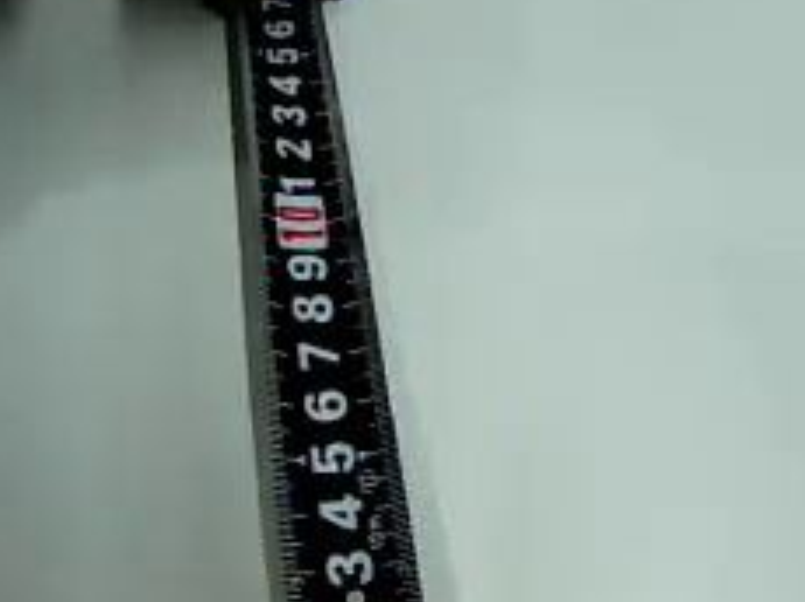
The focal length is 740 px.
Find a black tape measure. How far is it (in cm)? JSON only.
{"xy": [337, 512], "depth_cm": 12.0}
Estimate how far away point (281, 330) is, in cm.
13.5
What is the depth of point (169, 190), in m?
0.168
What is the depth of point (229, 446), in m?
0.146
